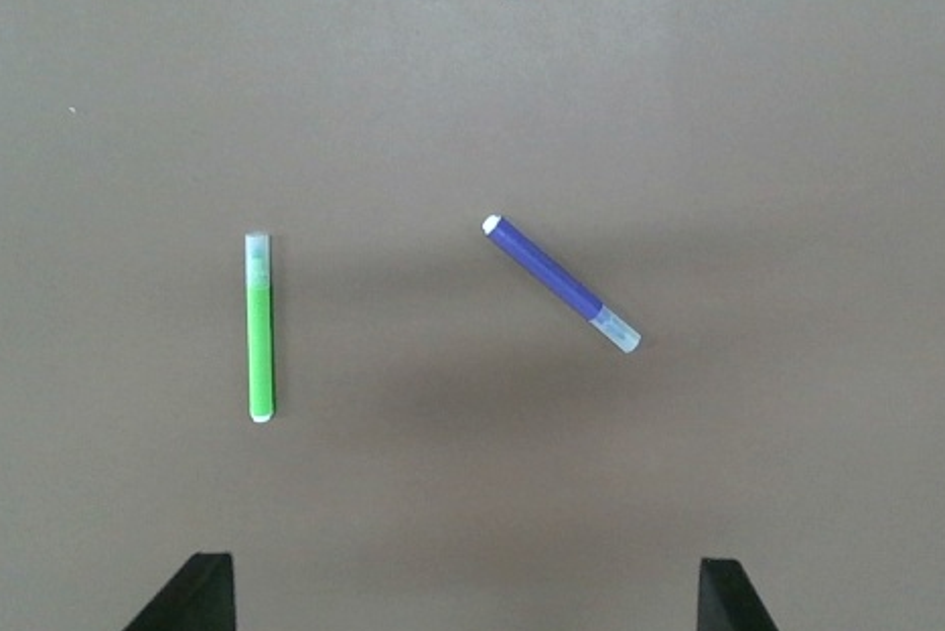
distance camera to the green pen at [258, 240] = 522 mm
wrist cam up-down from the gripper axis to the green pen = 56 mm up
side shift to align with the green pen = 164 mm left
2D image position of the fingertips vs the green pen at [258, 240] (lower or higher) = lower
